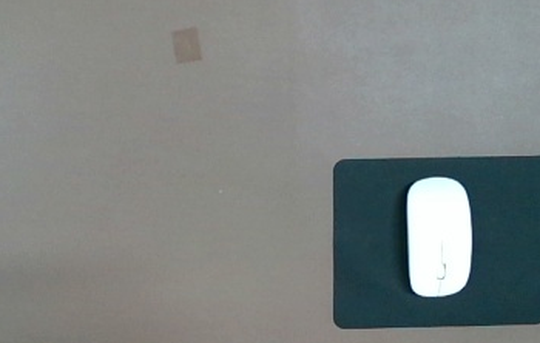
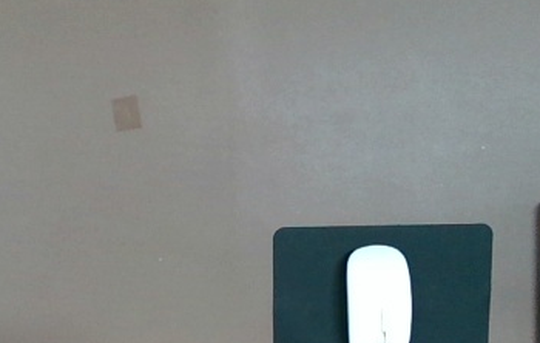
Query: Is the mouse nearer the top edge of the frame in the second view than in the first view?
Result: No
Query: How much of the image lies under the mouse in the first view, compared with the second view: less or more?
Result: More
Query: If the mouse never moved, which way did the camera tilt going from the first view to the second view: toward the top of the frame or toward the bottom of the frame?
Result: Toward the top of the frame
